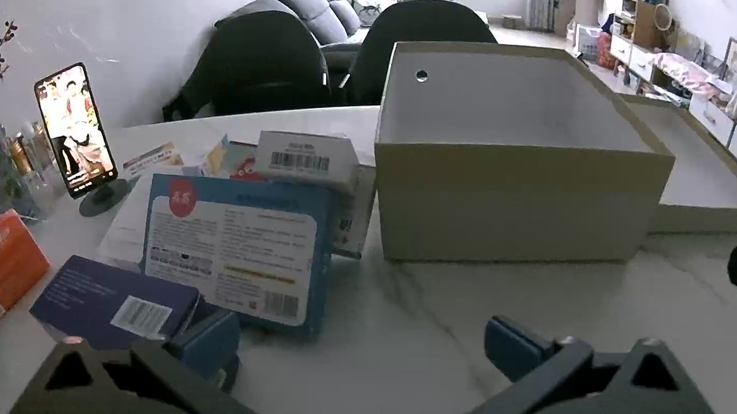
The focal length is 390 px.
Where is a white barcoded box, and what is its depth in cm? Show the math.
Pixel: (303, 154)
Edge pixels: (303, 180), (314, 134)
Size in the image = √((314 - 303)² + (180 - 134)²) = 47 px
Actual size ≈ 2.9 cm
Distance = focal length · actual size / size in the image = 390 · 2.9 / 47 = 24.1 cm
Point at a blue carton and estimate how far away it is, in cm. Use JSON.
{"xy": [241, 252], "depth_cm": 28.0}
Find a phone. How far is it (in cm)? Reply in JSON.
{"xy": [76, 129], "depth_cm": 36.9}
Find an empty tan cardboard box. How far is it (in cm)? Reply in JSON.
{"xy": [509, 211], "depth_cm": 28.0}
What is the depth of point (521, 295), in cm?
28.8
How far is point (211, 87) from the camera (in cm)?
115.1
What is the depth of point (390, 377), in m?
0.246
